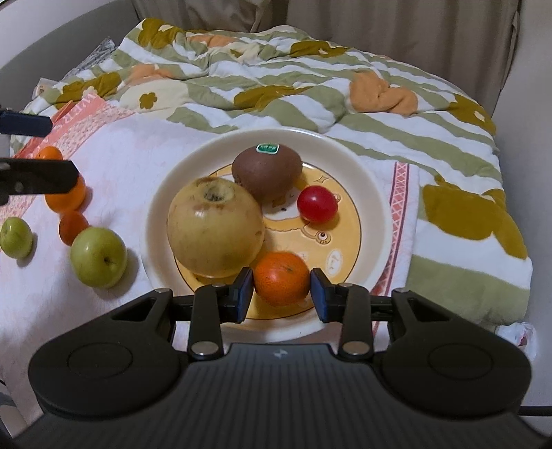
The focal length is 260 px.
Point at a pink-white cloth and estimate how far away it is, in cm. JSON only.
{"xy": [114, 145], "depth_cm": 31.1}
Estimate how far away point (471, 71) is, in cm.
81.9
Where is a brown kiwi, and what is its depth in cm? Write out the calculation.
Pixel: (267, 171)
Edges: (245, 149), (290, 189)
Size in the image = sqrt((290 - 245)^2 + (189 - 149)^2) = 60 px
Actual size ≈ 5.2 cm
Depth = focal length * actual size / size in the image = 260 * 5.2 / 60 = 22.5 cm
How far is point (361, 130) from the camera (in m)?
0.612
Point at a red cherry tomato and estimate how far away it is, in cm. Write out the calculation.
Pixel: (316, 204)
Edges: (297, 204), (337, 204)
Size in the image = 337 - 297 = 40 px
Actual size ≈ 3.2 cm
Depth = focal length * actual size / size in the image = 260 * 3.2 / 40 = 20.8 cm
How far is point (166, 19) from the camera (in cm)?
115.4
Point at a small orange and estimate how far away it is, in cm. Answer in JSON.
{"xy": [281, 278], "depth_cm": 12.9}
